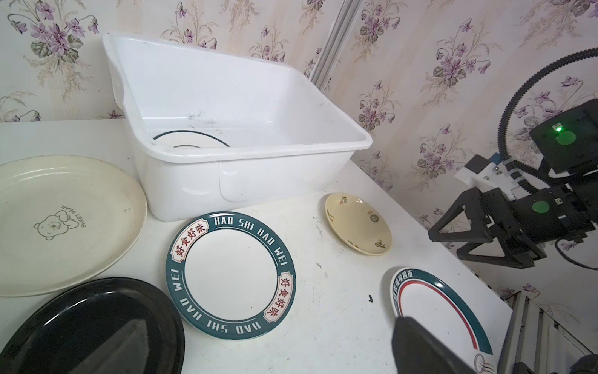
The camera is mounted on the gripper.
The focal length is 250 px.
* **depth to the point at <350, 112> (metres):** 0.834
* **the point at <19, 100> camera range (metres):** 0.374
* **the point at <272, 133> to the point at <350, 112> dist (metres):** 0.297
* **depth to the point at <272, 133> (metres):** 0.674
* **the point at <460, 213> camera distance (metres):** 0.383
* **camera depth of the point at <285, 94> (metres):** 0.663
